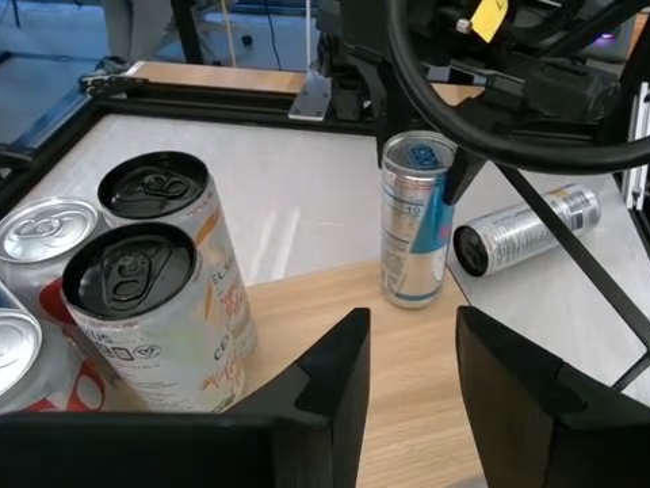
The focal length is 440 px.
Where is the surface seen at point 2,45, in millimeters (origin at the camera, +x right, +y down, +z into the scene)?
(-1842, -1139, 2708)

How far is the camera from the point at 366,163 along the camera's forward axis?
1.850 feet

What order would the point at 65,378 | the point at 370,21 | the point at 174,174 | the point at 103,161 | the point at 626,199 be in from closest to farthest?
1. the point at 65,378
2. the point at 174,174
3. the point at 370,21
4. the point at 626,199
5. the point at 103,161

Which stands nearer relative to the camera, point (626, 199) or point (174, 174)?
point (174, 174)

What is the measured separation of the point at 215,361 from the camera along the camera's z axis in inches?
8.67

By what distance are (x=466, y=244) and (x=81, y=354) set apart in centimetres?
32.6

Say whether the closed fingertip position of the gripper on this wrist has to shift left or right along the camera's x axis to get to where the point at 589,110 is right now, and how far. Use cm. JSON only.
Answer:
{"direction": "right", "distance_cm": 10.4}

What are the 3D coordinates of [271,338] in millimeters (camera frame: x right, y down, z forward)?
(-40, 73, 343)

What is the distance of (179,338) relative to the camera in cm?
19.3

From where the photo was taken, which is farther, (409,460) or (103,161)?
(103,161)

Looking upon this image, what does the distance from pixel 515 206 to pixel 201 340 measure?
0.337m

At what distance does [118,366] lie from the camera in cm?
20.2

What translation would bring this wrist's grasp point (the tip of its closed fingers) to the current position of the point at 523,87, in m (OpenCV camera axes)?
(0.084, -0.103, 0.115)

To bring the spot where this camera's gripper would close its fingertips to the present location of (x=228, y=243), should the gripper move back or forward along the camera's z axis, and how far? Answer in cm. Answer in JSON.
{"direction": "forward", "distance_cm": 15.1}

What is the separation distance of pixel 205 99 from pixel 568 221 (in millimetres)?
518

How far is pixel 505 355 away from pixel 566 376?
0.036 ft

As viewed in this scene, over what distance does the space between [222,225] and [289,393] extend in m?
0.194

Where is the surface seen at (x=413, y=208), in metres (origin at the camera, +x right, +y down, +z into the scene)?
(0.058, -0.023, 0.282)

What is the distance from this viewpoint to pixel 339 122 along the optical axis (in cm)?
60.8

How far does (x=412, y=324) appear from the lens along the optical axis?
1.124 ft

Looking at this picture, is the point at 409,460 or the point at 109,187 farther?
the point at 409,460

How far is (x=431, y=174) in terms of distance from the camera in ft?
0.874

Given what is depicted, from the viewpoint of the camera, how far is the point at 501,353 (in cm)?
7.5

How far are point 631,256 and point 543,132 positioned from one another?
0.716ft

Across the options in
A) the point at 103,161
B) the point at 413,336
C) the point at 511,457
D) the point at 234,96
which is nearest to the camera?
the point at 511,457

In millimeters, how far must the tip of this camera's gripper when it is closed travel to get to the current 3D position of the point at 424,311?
253

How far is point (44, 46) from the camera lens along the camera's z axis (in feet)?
8.800
